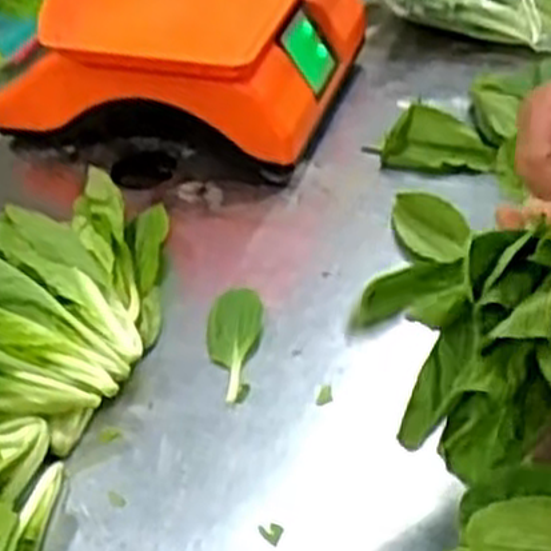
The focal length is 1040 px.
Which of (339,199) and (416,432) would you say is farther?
(339,199)

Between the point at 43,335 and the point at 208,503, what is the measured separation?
0.169 metres

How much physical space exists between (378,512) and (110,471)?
180mm

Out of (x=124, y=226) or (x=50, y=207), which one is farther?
(x=50, y=207)

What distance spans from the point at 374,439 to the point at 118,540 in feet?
0.598

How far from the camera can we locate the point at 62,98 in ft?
3.052

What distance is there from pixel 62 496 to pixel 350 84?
0.540 meters

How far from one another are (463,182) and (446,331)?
1.089 ft

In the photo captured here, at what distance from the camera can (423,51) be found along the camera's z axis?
1.092 metres

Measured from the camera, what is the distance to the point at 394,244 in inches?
33.47

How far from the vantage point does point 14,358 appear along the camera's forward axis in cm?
69.3

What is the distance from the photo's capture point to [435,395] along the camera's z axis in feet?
1.969

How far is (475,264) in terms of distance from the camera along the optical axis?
1.886 ft

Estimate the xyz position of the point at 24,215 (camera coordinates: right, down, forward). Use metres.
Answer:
(-0.193, -0.046, 0.806)

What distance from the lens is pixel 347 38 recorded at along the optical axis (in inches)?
39.51

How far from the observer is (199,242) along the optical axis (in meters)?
0.859

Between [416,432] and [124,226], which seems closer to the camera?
[416,432]

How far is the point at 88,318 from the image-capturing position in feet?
2.463

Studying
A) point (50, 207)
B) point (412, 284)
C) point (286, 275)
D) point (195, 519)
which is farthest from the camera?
point (50, 207)

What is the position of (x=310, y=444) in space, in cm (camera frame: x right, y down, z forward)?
(2.3, 11.4, 69.3)

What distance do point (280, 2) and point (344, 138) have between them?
0.151 m

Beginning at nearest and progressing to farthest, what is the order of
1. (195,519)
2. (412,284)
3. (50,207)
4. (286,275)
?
(412,284)
(195,519)
(286,275)
(50,207)

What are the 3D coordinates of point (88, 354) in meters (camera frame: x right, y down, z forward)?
(-0.131, 0.055, 0.723)
